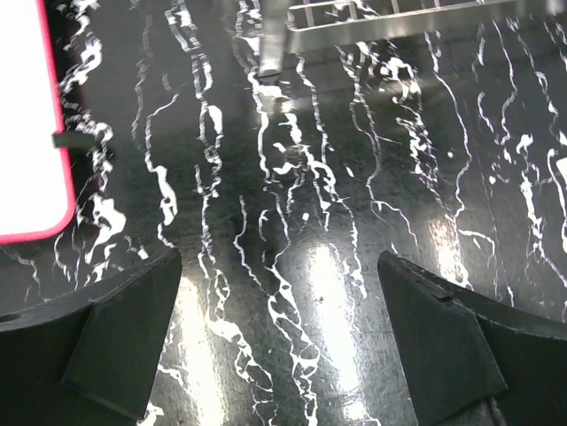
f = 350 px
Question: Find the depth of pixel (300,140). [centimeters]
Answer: 32.1 centimeters

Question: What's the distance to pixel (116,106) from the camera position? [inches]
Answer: 12.1 inches

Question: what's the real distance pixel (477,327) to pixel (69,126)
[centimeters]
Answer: 34.1 centimeters

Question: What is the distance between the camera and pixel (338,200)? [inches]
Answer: 12.6 inches

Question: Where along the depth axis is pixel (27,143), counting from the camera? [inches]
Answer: 10.2 inches

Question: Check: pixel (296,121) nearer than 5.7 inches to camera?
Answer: no

